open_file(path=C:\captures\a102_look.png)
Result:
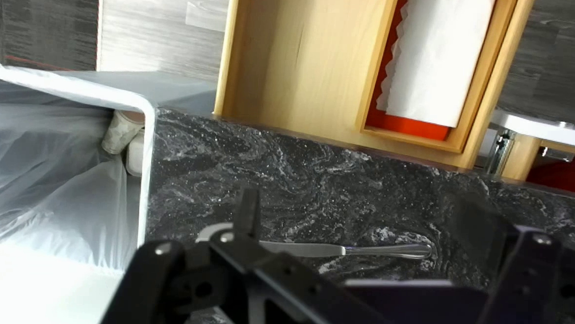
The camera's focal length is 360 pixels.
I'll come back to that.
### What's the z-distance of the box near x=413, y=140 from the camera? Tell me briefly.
53.3 cm, roughly.

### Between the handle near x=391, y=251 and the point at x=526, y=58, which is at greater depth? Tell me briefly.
The point at x=526, y=58 is farther.

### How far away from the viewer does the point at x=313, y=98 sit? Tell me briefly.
I'd estimate 57.1 cm.

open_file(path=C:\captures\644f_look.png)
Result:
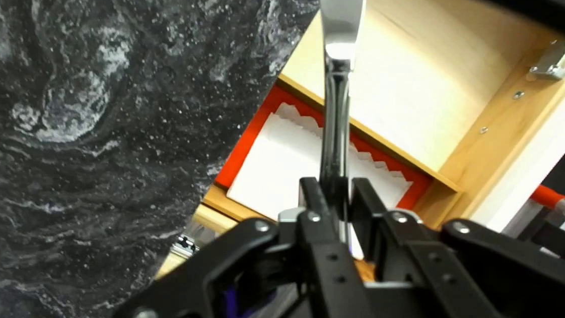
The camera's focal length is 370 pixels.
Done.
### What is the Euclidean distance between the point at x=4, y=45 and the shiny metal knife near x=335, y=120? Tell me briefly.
It's about 21.6 cm.

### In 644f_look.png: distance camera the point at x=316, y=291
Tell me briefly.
Maybe 8.7 cm.

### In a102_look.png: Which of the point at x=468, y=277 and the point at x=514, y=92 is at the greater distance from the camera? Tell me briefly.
The farther one is the point at x=514, y=92.

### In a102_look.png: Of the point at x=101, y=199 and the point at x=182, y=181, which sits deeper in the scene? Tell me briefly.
The point at x=101, y=199, it's more distant.

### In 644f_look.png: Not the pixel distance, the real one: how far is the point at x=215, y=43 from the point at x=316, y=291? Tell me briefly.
About 20.4 cm.

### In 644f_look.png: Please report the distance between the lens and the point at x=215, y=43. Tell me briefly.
It's about 25.0 cm away.

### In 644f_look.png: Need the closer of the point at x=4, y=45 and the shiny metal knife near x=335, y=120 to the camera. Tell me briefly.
The shiny metal knife near x=335, y=120 is closer to the camera.

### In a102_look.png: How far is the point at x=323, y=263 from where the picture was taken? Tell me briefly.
Somewhere near 48.9 cm.

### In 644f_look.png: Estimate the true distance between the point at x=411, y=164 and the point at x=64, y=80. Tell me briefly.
Straight line: 34.3 cm.

